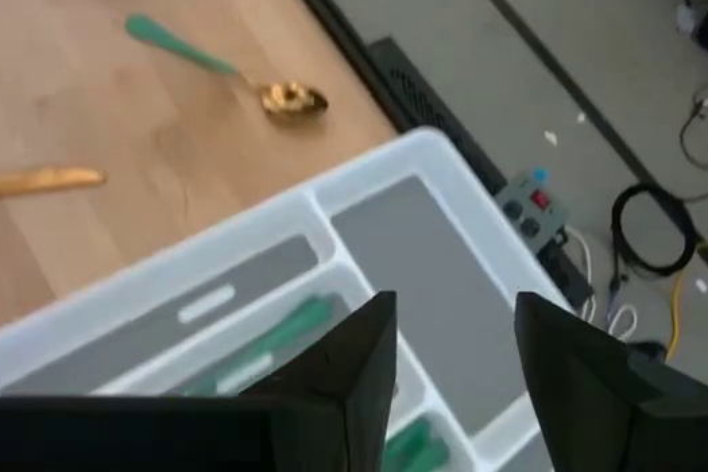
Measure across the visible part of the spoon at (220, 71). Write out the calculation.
Physical span ≈ 18.7 cm
Endpoints: (128, 31), (319, 114)
Apparent span = √((319 − 128)² + (114 − 31)²) = 208 px
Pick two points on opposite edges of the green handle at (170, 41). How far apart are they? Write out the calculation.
Physical span ≈ 10.8 cm
Endpoints: (127, 20), (235, 74)
Apparent span = √((235 − 127)² + (74 − 20)²) = 121 px
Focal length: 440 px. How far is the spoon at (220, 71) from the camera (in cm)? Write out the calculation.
Depth = focal length × physical span ÷ apparent span = 440 × 18.7 ÷ 208 = 39.6 cm
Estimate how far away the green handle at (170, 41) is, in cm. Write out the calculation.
Depth = focal length × physical span ÷ apparent span = 440 × 10.8 ÷ 121 = 39.3 cm
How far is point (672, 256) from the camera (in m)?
1.445
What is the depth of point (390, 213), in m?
0.380
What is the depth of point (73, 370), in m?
0.292
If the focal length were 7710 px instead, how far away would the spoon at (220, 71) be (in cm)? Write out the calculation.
Depth = focal length × physical span ÷ apparent span = 7710 × 18.7 ÷ 208 = 693.2 cm
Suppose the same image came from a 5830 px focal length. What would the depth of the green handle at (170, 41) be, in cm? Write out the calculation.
Depth = focal length × physical span ÷ apparent span = 5830 × 10.8 ÷ 121 = 520.4 cm
